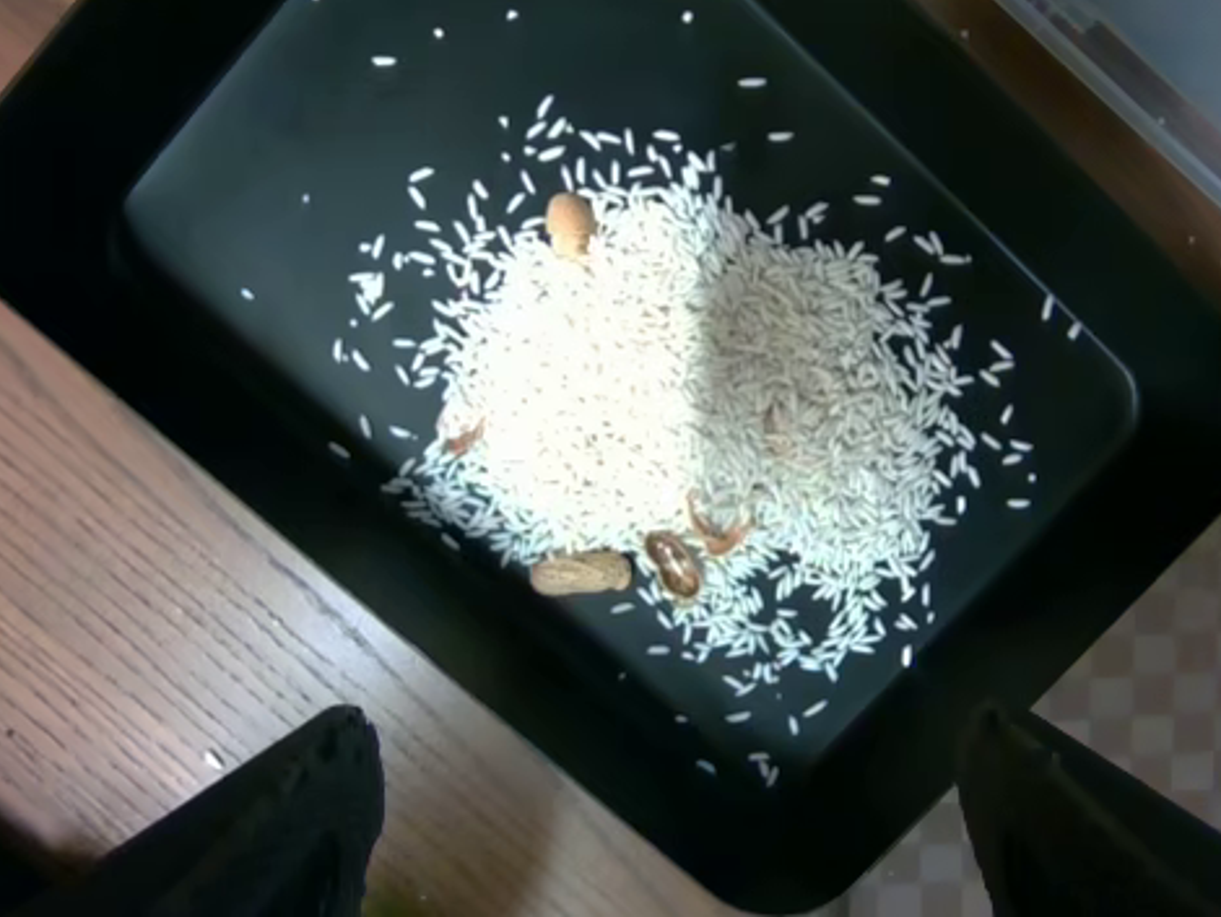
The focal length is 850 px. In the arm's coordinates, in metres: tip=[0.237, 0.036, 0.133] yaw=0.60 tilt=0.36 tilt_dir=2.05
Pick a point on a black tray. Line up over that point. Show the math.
Black tray: pixel (198, 107)
Going straight down, the gripper lands at: (636, 520)
Gap right in the picture ≈ -0.115 m
Gap up in the picture ≈ 0.109 m
Picture right, in the arm's axes = (cos(yaw), sin(yaw)) = (cos(0.60), sin(0.60)) = (0.825, 0.565)
Picture up, in the arm's axes = (-sin(yaw), cos(yaw)) = (-0.565, 0.825)
Move = gap right * picture right + gap up * picture up = -0.115 * (0.825, 0.565) + 0.109 * (-0.565, 0.825) = (-0.156, 0.025) m
Target = tip + move = (0.237, 0.036) + (-0.156, 0.025) = (0.081, 0.061) m
Length of the move = sqrt((-0.156)^2 + 0.025^2) = 0.158 m
Lined up already (within 0.02 m)? 0.158 >= 0.02, so no
